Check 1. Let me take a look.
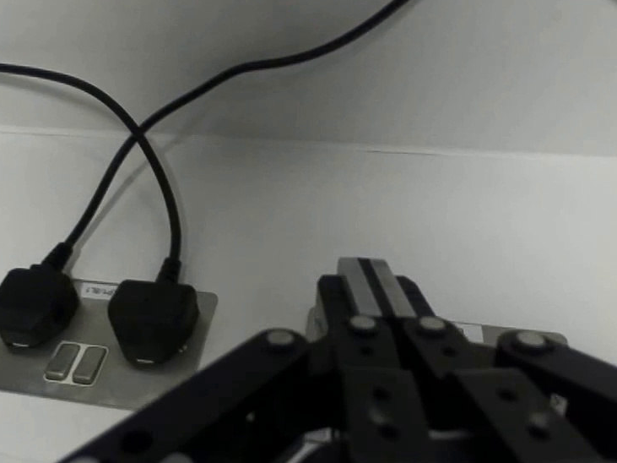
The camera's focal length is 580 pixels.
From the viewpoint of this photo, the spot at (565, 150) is eighteen inches away.
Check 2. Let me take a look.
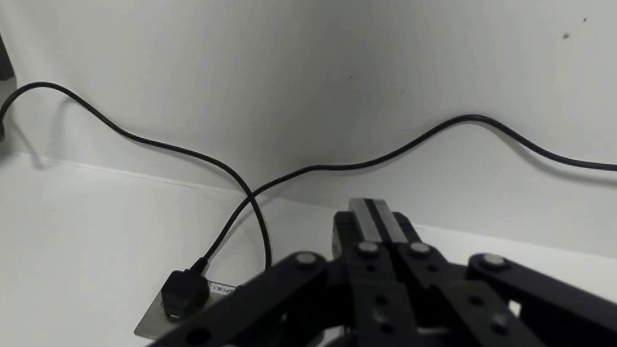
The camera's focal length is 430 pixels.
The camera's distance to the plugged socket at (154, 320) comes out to eighteen inches.
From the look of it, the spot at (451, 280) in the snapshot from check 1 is fifteen inches from the camera.
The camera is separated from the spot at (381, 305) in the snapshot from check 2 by four inches.
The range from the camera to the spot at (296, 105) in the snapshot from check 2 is twenty-one inches.
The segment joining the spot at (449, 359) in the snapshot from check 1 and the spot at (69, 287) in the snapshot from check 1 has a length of twelve inches.
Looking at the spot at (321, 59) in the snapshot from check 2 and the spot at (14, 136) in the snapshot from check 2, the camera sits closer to the spot at (321, 59) in the snapshot from check 2.
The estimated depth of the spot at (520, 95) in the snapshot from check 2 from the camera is eighteen inches.
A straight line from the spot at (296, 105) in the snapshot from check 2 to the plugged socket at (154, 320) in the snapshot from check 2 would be eleven inches long.
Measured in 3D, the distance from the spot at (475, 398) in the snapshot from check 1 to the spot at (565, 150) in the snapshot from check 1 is sixteen inches.
